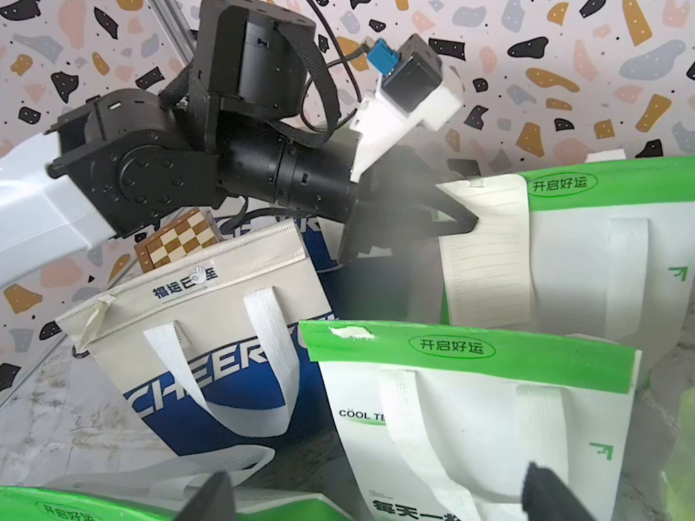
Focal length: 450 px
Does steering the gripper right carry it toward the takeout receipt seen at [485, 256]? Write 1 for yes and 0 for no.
1
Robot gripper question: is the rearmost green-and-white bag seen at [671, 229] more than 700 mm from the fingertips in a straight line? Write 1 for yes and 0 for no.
0
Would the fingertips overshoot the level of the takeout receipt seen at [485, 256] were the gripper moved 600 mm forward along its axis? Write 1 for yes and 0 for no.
1
